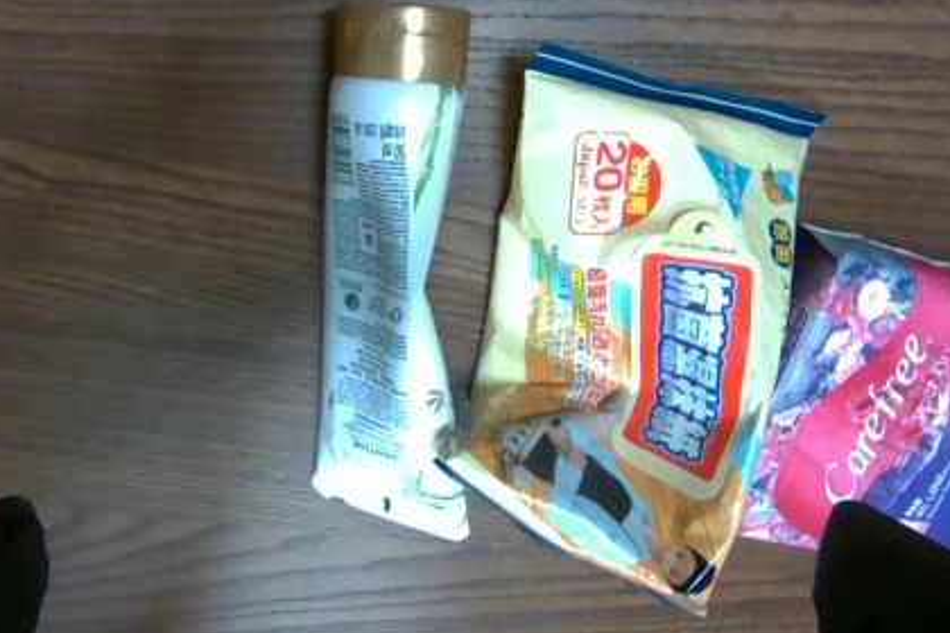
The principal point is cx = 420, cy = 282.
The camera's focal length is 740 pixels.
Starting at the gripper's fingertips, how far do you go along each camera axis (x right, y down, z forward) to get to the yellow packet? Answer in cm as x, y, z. (8.7, -5.1, 18.2)
